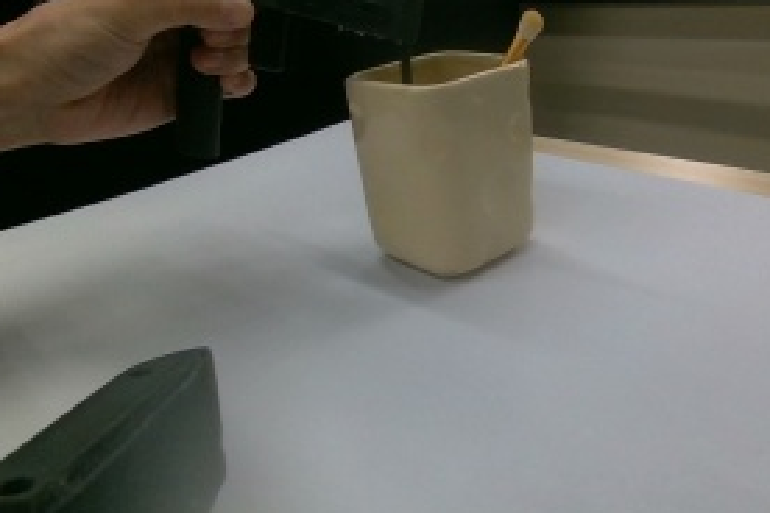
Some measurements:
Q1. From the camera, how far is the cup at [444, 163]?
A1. Somewhere near 313 mm.

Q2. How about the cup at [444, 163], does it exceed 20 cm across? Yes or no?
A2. no

